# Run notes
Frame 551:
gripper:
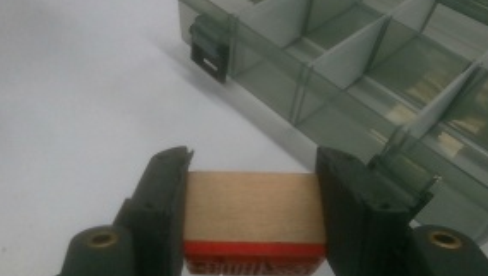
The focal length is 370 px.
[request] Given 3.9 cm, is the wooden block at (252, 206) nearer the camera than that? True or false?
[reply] False.
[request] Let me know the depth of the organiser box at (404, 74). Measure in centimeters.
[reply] 21
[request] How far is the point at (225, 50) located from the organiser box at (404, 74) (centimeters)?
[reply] 10
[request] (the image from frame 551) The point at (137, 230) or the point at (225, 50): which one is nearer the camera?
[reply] point at (137, 230)
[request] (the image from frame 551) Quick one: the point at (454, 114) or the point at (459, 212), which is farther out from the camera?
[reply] point at (454, 114)
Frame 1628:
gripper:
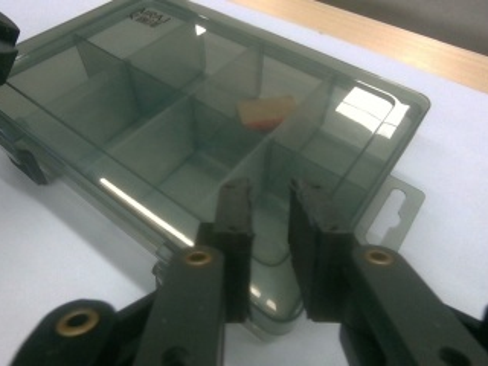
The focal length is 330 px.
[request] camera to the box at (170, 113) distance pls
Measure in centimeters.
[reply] 16
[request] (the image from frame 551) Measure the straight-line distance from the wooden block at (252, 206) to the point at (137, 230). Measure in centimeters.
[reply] 3
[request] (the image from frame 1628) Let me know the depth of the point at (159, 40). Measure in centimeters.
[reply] 20
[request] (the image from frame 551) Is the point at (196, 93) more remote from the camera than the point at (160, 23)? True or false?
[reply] False.
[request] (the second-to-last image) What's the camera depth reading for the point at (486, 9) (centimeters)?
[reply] 22
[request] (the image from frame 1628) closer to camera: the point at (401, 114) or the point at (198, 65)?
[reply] point at (401, 114)
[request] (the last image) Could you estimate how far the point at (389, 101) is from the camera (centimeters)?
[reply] 17
